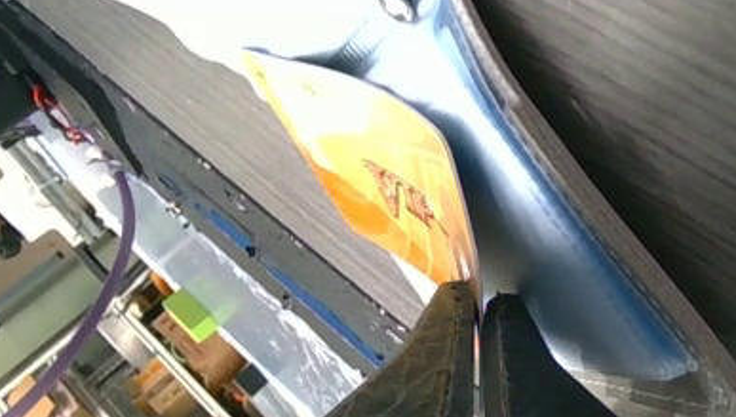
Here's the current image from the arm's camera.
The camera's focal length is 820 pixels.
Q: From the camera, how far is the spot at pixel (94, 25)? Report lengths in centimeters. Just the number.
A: 31.7
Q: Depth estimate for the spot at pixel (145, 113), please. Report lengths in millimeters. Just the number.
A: 357
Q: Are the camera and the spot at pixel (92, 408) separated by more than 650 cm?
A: no
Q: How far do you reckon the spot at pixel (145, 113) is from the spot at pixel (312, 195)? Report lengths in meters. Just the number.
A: 0.138
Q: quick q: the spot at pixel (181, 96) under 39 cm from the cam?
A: yes
